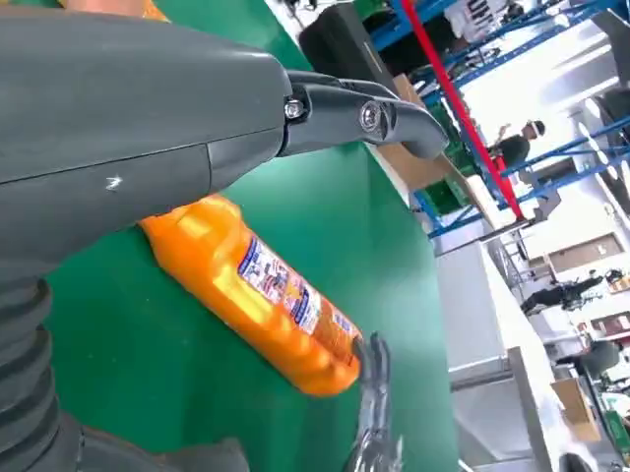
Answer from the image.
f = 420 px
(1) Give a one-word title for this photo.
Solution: Robotics
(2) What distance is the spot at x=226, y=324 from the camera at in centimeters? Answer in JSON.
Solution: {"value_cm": 36.7}
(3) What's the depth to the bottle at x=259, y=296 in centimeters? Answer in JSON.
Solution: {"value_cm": 34.2}
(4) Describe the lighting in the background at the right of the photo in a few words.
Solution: Very bright, partly overexposed
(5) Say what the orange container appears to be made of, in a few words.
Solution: Glossy plastic
